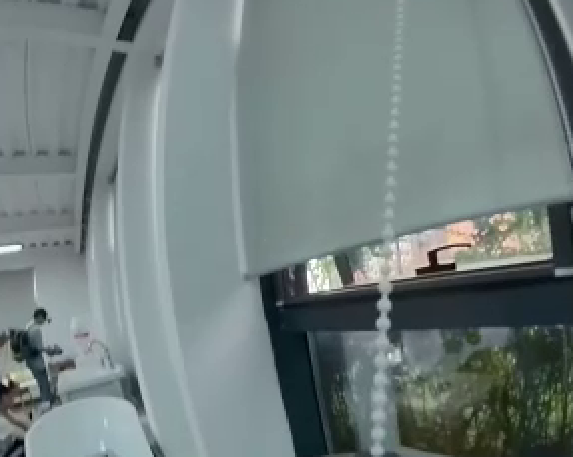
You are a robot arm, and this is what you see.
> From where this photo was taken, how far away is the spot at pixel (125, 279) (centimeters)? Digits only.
142.7
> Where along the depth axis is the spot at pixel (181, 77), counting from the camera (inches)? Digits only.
32.6
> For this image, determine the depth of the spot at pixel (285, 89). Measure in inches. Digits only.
28.5
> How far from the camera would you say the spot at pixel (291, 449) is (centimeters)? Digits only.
72.3
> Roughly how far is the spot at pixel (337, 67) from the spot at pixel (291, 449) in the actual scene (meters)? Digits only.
0.953
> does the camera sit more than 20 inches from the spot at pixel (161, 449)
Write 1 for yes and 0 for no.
1
